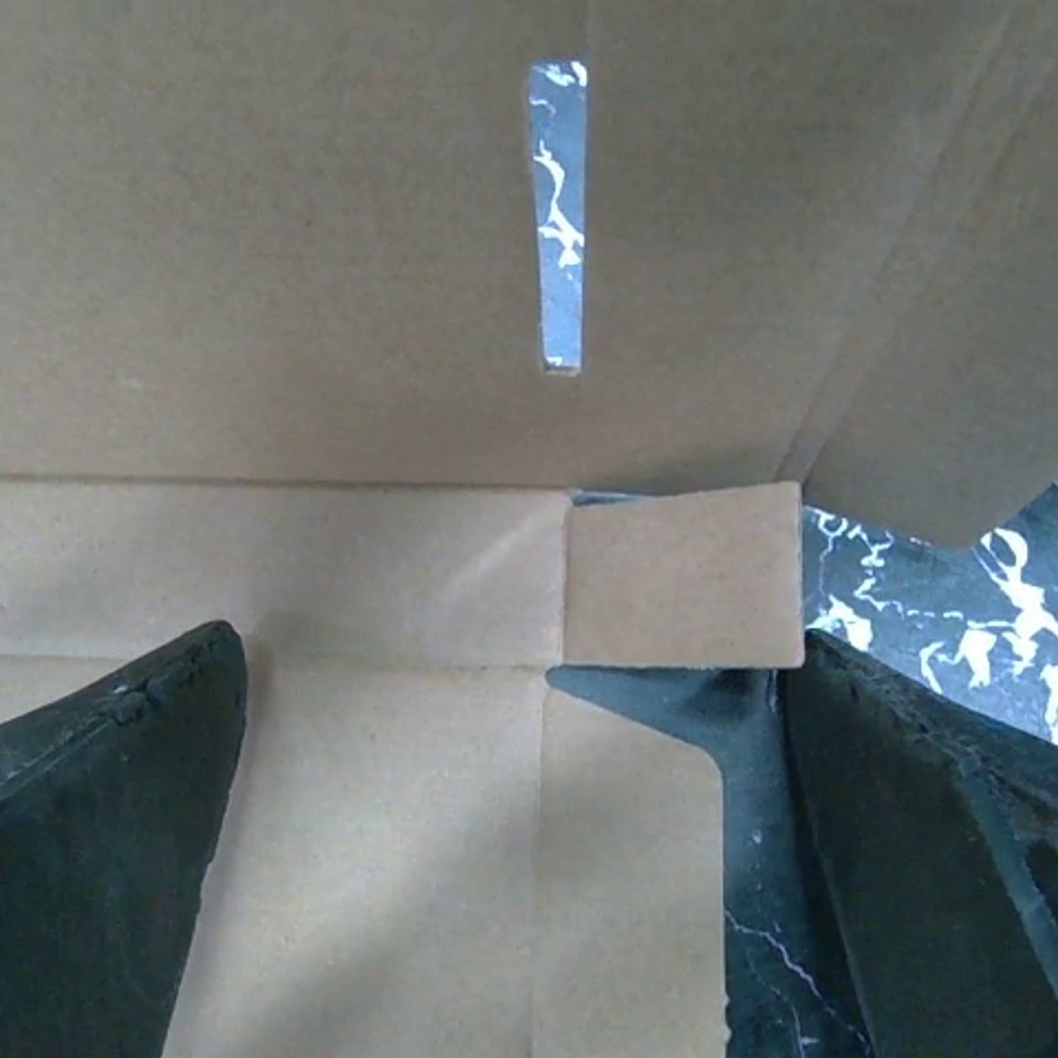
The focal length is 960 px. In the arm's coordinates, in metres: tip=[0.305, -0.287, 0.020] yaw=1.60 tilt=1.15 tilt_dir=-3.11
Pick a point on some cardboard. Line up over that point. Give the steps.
Cardboard: pixel (82, 384)
Where the gripper would land: (515, 655)
Error right in the image ≈ -0.057 m
Error up in the image ≈ 0.031 m
Image right, in the arm's axes = (cos(yaw), sin(yaw)) = (cos(1.60), sin(1.60)) = (-0.029, 1.000)
Image up, in the arm's axes = (-sin(yaw), cos(yaw)) = (-1.000, -0.029)
Move = error right × image right + error up × image up = -0.057 × (-0.029, 1.000) + 0.031 × (-1.000, -0.029) = (-0.029, -0.058) m
Goal = tip + move = (0.305, -0.287) + (-0.029, -0.058) = (0.276, -0.345) m
Distance to move = √((-0.029)² + (-0.058)²) = 0.065 m
Lined up before moving (within 0.02 m)? 0.065 ≥ 0.02, so no
